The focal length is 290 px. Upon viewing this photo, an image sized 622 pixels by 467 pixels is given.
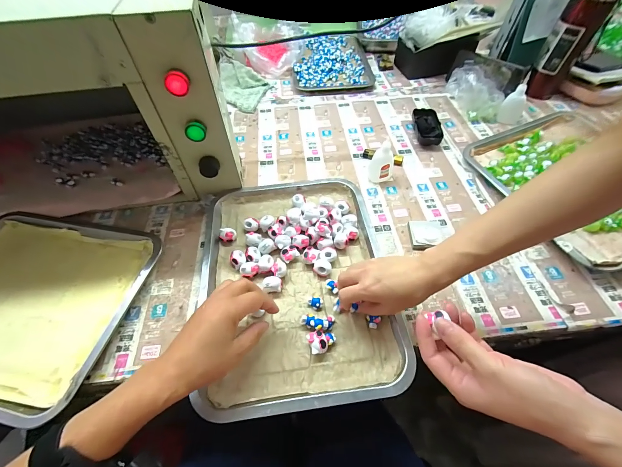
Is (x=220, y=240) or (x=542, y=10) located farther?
(x=542, y=10)

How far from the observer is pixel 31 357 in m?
0.372

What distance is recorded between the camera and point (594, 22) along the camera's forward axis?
20.67 inches

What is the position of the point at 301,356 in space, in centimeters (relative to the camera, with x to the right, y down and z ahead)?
(-1.2, 15.2, 35.7)

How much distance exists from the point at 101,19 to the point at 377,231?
1.423ft

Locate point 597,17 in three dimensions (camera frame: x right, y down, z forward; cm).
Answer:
(52.0, -39.1, 52.1)

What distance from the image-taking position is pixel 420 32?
694 mm

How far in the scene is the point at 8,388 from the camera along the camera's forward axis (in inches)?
13.43

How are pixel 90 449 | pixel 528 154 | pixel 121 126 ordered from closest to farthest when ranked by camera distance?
1. pixel 90 449
2. pixel 528 154
3. pixel 121 126

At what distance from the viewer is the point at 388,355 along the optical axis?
36.0cm

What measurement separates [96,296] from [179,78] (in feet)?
1.062

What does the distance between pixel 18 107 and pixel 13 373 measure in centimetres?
54.2

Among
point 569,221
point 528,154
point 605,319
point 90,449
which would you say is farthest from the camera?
point 528,154

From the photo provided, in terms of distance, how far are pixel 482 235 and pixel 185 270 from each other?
0.398 m

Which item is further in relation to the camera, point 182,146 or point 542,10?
point 542,10

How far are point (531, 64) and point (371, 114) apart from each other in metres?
0.340

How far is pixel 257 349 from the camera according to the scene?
36.4 cm

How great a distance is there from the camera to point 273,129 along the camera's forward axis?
0.642 metres

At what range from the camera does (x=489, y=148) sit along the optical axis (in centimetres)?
57.1

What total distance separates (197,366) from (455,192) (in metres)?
0.490

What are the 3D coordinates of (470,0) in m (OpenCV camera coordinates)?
(0.543, -0.790, 0.976)

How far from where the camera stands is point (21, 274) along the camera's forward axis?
0.457m
